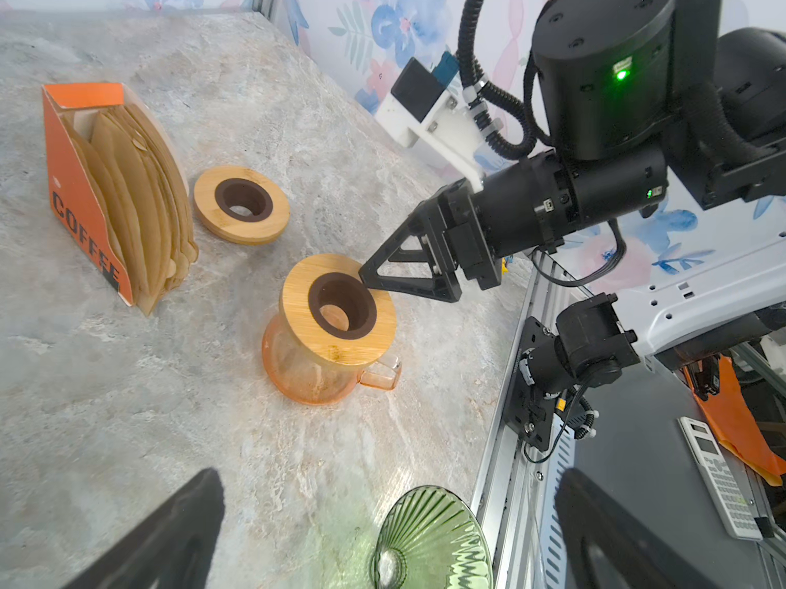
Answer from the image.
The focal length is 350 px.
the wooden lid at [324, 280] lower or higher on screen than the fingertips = higher
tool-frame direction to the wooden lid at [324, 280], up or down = down
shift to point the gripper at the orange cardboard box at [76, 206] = 25.0 centimetres left, then 1.7 centimetres up
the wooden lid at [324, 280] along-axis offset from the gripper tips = 20.4 centimetres
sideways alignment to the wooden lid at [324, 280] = 5.5 centimetres left
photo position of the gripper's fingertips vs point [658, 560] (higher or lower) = higher
